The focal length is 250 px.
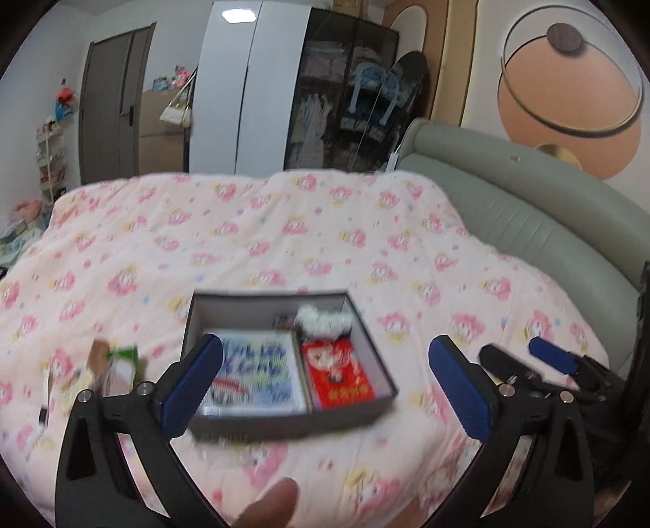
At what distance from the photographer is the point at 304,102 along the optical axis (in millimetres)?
1671

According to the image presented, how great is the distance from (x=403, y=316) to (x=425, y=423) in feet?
0.897

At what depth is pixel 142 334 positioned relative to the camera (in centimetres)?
38.7

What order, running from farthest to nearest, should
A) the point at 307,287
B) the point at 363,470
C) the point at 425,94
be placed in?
the point at 425,94, the point at 307,287, the point at 363,470

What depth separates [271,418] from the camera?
0.254m

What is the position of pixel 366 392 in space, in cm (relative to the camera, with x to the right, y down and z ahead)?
(7.0, 20.6, 36.6)

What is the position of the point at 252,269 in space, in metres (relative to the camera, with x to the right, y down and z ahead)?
(-0.186, 0.009, 0.642)

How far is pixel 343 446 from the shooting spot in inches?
11.87

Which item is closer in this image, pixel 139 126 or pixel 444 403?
pixel 444 403

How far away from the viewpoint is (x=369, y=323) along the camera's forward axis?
1.752 feet

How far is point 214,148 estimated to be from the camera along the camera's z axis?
164.2 cm

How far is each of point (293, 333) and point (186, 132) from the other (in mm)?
1889

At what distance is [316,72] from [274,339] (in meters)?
2.001

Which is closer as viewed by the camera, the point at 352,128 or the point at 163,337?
the point at 163,337

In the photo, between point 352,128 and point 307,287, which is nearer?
point 307,287

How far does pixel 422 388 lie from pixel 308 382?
0.658 ft

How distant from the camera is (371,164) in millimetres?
2074

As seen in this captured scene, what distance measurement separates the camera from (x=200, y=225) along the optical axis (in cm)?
76.6

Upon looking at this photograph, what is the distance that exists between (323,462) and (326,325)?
0.239 m

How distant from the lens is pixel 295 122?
1731mm

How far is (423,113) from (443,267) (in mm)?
1236

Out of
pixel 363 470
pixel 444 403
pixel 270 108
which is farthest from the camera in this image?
pixel 270 108

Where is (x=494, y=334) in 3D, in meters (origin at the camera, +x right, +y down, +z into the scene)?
(0.358, 0.144, 0.419)
